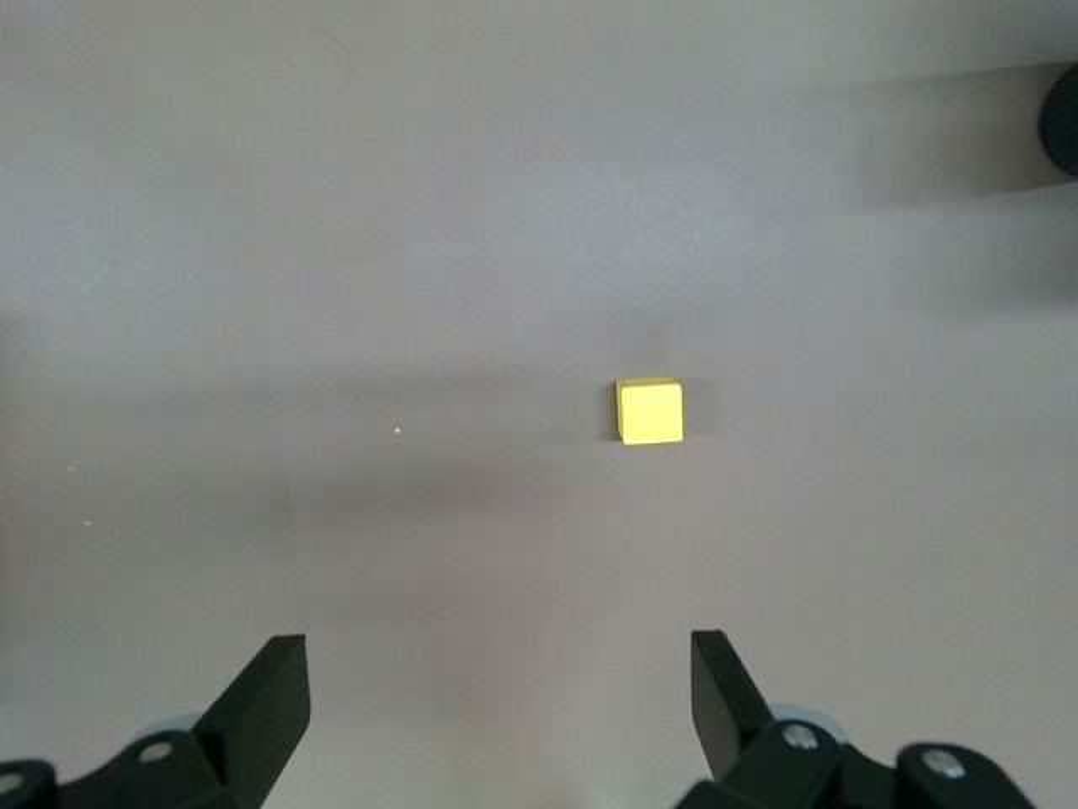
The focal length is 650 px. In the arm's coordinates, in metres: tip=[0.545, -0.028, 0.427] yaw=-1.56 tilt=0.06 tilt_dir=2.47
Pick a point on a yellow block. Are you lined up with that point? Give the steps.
Yellow block: pixel (649, 412)
Going straight down, the gripper lands at: (545, 394)
Offset right in the image ~ 0.088 m
Offset up in the image ~ -0.009 m
Image right, in the arm's axes = (cos(yaw), sin(yaw)) = (cos(-1.56), sin(-1.56)) = (0.011, -1.000)
Image up, in the arm's axes = (-sin(yaw), cos(yaw)) = (1.000, 0.011)
Move = offset right * image right + offset up * image up = 0.088 * (0.011, -1.000) + (-0.009) * (1.000, 0.011) = (-0.008, -0.088) m
Target = tip + move = (0.545, -0.028) + (-0.008, -0.088) = (0.537, -0.116) m
Distance to move = sqrt((-0.008)**2 + (-0.088)**2) = 0.088 m
Lined up (within 0.02 m)? 0.088 >= 0.02, so no
